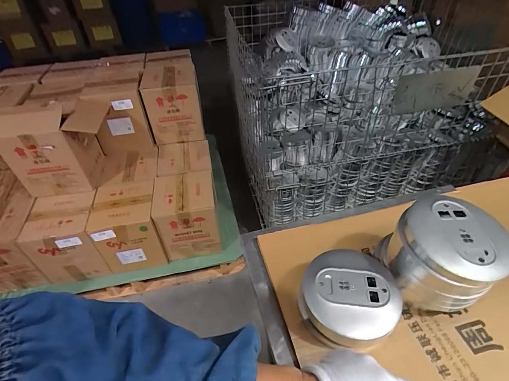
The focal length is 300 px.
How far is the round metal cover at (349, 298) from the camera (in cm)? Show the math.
Edge pixels: (297, 299), (402, 299)
True size ≈ 15.2 cm
Size in pixels = 402 − 297 = 105 px
Depth = focal length × true size ÷ size in pixels = 300 × 15.2 ÷ 105 = 43.4 cm
